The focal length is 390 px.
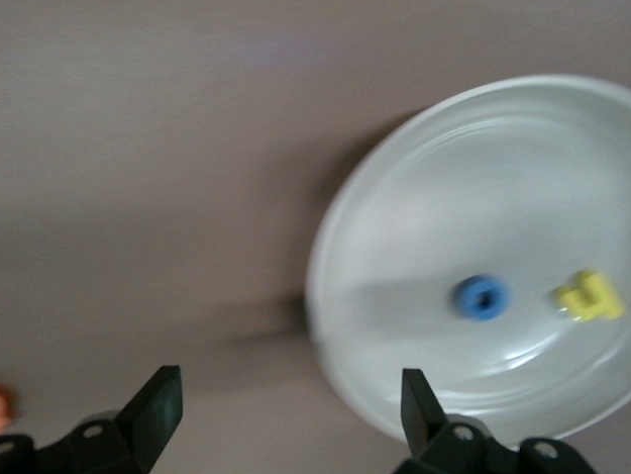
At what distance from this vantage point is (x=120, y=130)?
0.189 m

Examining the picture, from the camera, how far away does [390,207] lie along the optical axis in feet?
0.639

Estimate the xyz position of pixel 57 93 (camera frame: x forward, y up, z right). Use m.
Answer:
(0.184, 0.068, -0.122)

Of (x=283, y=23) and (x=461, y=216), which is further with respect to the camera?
(x=461, y=216)

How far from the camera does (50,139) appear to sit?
190 millimetres

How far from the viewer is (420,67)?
0.182 meters

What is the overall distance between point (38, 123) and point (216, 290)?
0.387 feet

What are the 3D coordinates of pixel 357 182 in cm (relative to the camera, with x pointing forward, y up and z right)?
(17.4, 2.4, 1.9)

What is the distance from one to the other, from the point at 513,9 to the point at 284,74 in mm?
109

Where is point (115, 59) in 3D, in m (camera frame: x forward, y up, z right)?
(0.180, 0.082, -0.092)

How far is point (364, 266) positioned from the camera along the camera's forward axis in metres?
0.204

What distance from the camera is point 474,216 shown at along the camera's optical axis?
19.9cm

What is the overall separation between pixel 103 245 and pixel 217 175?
7.2 centimetres

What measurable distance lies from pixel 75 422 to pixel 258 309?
13.8cm

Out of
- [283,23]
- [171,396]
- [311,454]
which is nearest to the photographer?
[171,396]

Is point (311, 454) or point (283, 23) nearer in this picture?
point (283, 23)

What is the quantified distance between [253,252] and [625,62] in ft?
0.669

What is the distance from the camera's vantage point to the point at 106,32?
17.6 cm

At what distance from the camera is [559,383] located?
223 mm

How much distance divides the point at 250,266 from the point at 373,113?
0.329ft

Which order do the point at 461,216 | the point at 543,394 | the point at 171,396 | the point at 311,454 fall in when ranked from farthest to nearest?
1. the point at 311,454
2. the point at 543,394
3. the point at 461,216
4. the point at 171,396

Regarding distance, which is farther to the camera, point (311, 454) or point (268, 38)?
point (311, 454)

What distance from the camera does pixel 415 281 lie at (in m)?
0.209
